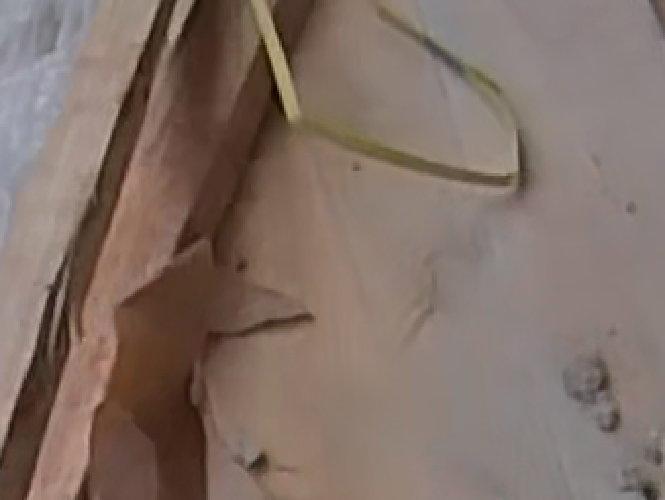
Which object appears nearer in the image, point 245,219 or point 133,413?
point 133,413

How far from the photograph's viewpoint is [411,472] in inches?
32.17

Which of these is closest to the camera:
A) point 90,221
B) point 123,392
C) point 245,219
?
point 90,221

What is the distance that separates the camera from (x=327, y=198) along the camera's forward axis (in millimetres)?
921

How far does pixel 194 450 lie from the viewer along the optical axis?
0.859 metres

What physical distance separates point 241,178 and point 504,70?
17.0cm

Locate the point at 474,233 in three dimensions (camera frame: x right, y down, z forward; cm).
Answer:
(8.0, -0.9, 88.2)

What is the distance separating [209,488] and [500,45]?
12.39 inches

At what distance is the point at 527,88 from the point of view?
91.6cm

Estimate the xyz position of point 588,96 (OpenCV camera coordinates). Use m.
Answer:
(0.149, -0.089, 0.906)

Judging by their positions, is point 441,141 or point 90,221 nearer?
point 90,221

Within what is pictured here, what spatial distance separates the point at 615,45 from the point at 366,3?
0.518 ft

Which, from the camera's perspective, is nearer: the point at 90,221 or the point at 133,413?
the point at 90,221

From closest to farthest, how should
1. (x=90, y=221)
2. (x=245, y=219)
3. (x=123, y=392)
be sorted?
1. (x=90, y=221)
2. (x=123, y=392)
3. (x=245, y=219)

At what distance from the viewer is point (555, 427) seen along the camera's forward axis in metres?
0.810

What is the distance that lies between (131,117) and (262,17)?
0.147m

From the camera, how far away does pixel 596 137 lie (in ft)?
2.940

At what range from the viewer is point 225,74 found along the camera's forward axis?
3.064ft

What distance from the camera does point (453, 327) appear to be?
85.6 cm

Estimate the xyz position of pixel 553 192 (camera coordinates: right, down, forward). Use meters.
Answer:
(0.125, -0.032, 0.886)

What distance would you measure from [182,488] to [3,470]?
0.248 metres

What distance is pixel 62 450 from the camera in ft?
2.686

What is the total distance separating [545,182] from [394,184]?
3.48 inches
